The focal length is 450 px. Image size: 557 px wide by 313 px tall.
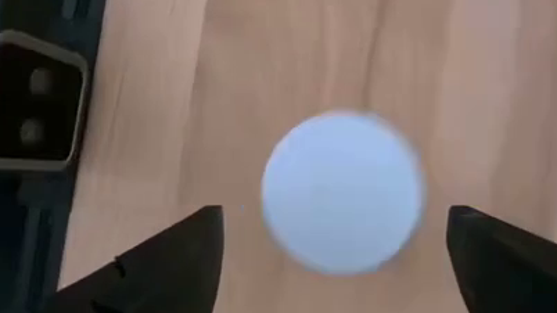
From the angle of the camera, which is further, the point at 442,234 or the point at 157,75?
the point at 157,75

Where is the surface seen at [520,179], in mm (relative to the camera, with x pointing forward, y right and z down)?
(155, 85, 8)

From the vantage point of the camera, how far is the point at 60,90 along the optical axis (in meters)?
0.164

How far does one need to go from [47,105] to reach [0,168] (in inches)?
1.06

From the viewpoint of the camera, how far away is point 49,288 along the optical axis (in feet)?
0.614

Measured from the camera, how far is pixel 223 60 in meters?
0.176

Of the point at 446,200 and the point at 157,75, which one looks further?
the point at 157,75

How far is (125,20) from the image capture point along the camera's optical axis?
0.184 metres

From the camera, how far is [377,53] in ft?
0.541

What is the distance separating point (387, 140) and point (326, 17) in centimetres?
8.9

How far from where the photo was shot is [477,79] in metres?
0.158

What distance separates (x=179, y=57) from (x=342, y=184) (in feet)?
0.355

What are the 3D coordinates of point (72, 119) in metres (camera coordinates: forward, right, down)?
(0.172, -0.078, -0.014)

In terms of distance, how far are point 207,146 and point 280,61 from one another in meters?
0.044

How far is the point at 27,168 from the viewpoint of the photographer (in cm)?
15.4

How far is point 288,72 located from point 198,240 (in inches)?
3.90

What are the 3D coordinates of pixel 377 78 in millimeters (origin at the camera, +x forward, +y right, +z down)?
(165, 37, -29)

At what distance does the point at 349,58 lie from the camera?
16.7 cm

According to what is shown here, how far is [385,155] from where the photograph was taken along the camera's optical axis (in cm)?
9.5

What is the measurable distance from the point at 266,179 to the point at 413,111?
0.273ft
